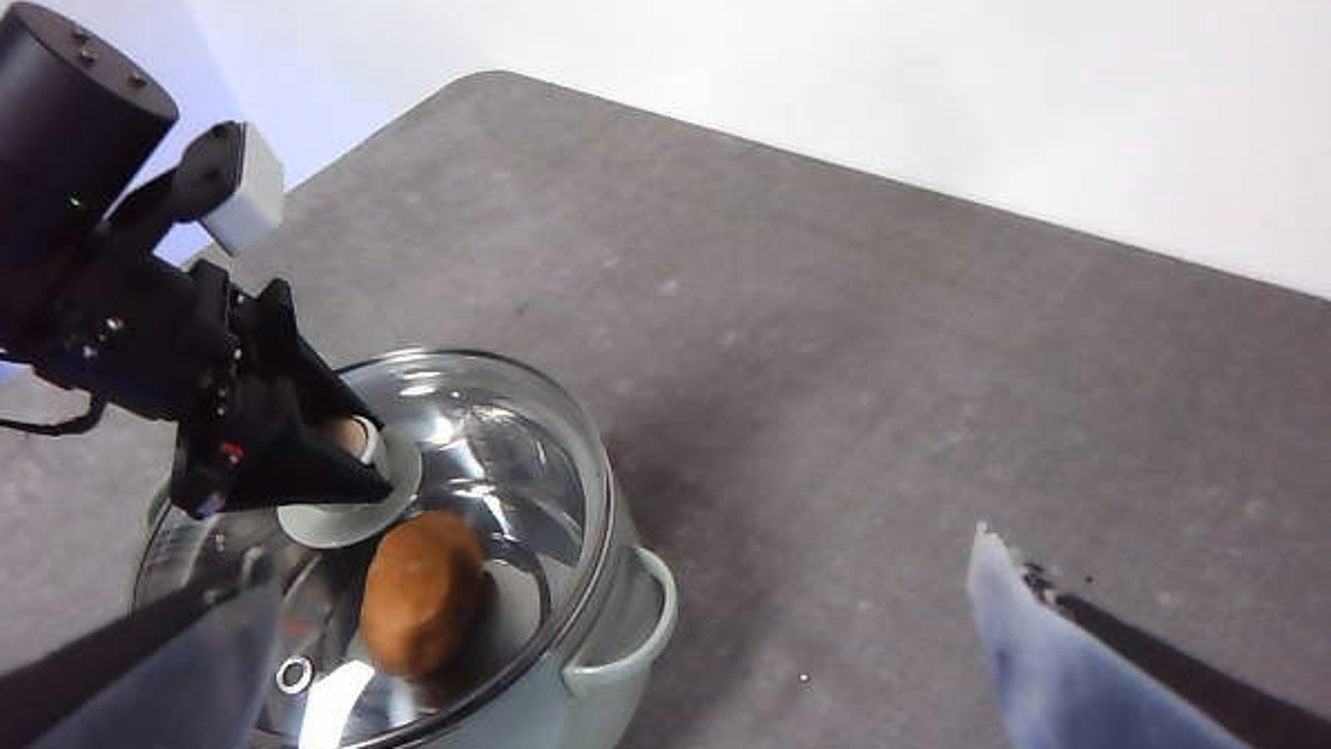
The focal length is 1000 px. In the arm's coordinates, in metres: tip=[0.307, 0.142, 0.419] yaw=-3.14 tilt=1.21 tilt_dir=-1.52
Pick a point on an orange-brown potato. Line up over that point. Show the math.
Orange-brown potato: pixel (426, 594)
Going straight down, the gripper lands: below the picture
Gap right in the picture ≈ -0.137 m
Gap up in the picture ≈ 0.223 m
Picture right, in the arm's axes = (cos(yaw), sin(yaw)) = (cos(-3.14), sin(-3.14)) = (-1.000, -0.002)
Picture up, in the arm's axes = (-sin(yaw), cos(yaw)) = (0.002, -1.000)
Move = gap right × picture right + gap up × picture up = -0.137 × (-1.000, -0.002) + 0.223 × (0.002, -1.000) = (0.137, -0.223) m
Goal = tip + move = (0.307, 0.142) + (0.137, -0.223) = (0.444, -0.081) m
Length of the move = √(0.137² + (-0.223)²) = 0.262 m
Lined up before moving (within 0.02 m)? 0.262 ≥ 0.02, so no
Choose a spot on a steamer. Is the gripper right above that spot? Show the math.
Steamer: pixel (538, 734)
Going straight down, the gripper lands: below the picture
Gap right in the picture ≈ -0.075 m
Gap up in the picture ≈ 0.149 m
Picture right, in the arm's axes = (cos(yaw), sin(yaw)) = (cos(-3.14), sin(-3.14)) = (-1.000, -0.002)
Picture up, in the arm's axes = (-sin(yaw), cos(yaw)) = (0.002, -1.000)
Move = gap right × picture right + gap up × picture up = -0.075 × (-1.000, -0.002) + 0.149 × (0.002, -1.000) = (0.075, -0.149) m
Goal = tip + move = (0.307, 0.142) + (0.075, -0.149) = (0.382, -0.007) m
Length of the move = √(0.075² + (-0.149)²) = 0.167 m
Lined up (within 0.02 m)? 0.167 ≥ 0.02, so no
